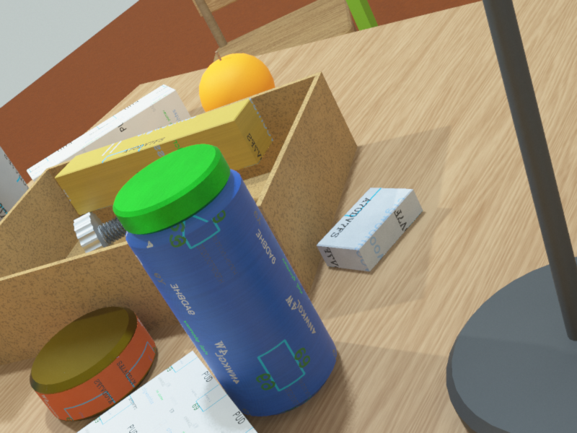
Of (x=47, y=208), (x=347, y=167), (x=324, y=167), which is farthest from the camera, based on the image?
(x=47, y=208)

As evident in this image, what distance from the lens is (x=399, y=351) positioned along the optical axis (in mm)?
501

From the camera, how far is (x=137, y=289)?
2.069 ft

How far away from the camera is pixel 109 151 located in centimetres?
75.0

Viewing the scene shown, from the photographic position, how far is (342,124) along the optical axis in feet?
2.41

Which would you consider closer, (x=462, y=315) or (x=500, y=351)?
(x=500, y=351)

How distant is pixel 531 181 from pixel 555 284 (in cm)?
5.4

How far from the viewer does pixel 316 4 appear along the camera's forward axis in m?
2.63

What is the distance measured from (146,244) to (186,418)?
0.11m

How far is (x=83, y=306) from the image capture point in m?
0.65

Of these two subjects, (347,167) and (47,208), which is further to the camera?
(47,208)

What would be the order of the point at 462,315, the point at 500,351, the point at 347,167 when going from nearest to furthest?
1. the point at 500,351
2. the point at 462,315
3. the point at 347,167

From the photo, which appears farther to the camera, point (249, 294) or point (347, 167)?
point (347, 167)

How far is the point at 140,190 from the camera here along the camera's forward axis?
0.46m

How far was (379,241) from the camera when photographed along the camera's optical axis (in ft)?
1.93

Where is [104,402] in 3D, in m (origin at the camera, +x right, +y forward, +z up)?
(-0.122, 0.579, -0.123)

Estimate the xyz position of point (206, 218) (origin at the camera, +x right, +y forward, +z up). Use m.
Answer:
(-0.041, 0.440, -0.001)

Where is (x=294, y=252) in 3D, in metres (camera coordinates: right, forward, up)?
(0.004, 0.590, -0.025)

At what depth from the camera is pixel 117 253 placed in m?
0.61

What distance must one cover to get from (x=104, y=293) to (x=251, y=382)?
19.7 centimetres

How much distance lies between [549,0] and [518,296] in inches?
18.09

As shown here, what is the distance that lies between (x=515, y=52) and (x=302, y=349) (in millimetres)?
203

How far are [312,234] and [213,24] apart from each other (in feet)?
7.07
